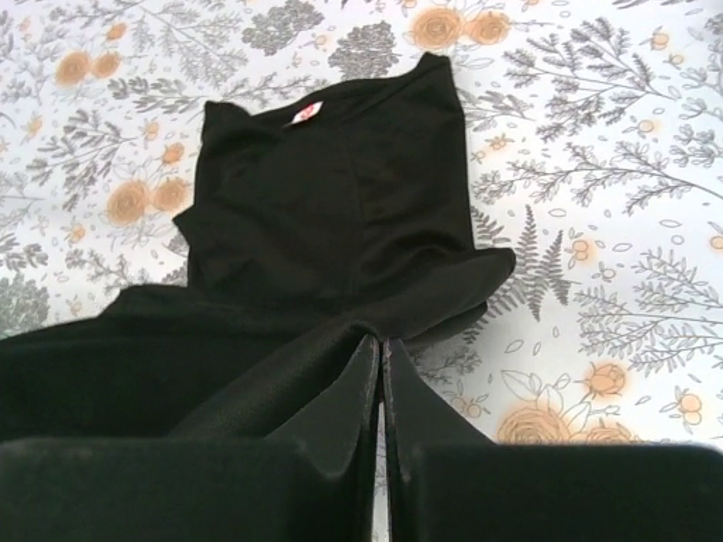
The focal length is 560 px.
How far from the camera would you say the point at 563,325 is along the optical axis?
328 millimetres

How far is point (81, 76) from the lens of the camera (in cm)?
53.9

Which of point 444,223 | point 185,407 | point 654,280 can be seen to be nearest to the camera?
point 185,407

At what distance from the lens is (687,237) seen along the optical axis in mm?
322

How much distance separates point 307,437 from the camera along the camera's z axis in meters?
0.082

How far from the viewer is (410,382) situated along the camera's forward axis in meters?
0.109

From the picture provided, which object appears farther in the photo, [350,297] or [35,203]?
[35,203]

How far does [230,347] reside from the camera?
1.043 ft

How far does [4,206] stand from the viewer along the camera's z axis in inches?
20.19

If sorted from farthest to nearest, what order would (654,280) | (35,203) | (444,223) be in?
(35,203), (444,223), (654,280)

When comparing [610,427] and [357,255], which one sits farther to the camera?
[357,255]

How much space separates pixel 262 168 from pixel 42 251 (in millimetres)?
213

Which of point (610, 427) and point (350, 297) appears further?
point (350, 297)

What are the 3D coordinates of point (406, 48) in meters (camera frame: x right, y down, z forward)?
(0.035, -0.174, 0.431)

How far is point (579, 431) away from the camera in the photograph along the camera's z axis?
0.307 metres

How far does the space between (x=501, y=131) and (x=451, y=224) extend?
7.9cm

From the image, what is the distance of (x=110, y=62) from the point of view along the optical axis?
53.3cm

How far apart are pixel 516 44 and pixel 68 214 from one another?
15.50 inches

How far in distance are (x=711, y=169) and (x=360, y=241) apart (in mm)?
227

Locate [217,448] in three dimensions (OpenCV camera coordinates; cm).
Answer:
(-0.9, 1.1, 3.5)

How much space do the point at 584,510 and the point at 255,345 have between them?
11.71 inches

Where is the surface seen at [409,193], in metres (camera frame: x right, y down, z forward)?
(0.033, -0.053, 0.379)

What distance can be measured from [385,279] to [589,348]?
133 millimetres
